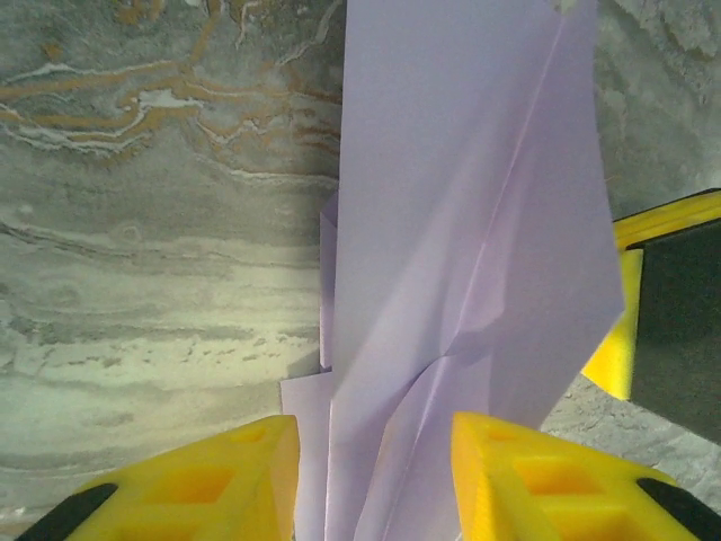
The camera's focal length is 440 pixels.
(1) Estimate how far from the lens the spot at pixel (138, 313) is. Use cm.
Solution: About 9.0 cm.
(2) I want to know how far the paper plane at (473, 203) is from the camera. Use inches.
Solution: About 5.1 in.
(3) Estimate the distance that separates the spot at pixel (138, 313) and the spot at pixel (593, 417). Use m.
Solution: About 0.161 m.
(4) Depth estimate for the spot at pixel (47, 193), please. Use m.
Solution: About 0.080 m.
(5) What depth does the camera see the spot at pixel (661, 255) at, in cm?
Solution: About 9.2 cm.
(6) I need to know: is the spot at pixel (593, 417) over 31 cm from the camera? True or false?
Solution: False.
